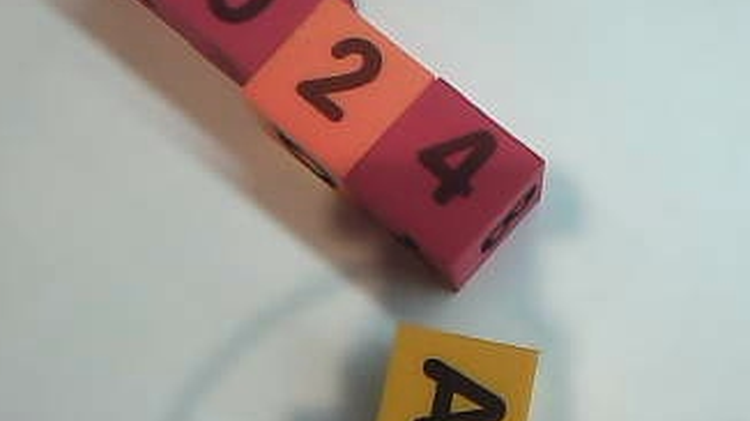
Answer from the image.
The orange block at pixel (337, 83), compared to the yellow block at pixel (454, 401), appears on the left side in the image.
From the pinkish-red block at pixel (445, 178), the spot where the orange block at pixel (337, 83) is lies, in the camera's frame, 0.04 meters to the left, 0.03 meters up and 0.01 meters forward.
